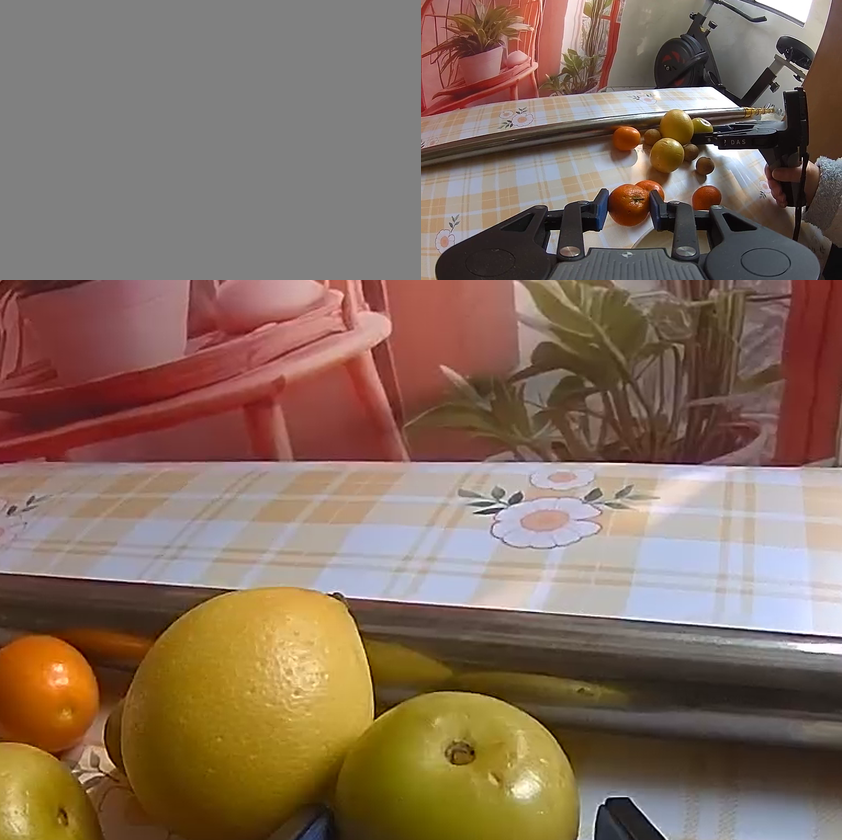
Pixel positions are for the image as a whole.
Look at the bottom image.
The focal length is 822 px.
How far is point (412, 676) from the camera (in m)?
0.196
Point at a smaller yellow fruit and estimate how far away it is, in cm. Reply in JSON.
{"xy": [8, 835], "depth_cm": 14.9}
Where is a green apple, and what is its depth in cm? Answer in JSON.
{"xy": [458, 808], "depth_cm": 12.9}
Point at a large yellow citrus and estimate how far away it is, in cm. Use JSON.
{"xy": [249, 715], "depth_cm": 15.1}
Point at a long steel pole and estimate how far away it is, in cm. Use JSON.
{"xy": [725, 671], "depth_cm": 17.5}
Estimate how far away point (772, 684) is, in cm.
17.2
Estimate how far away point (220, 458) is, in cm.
64.4
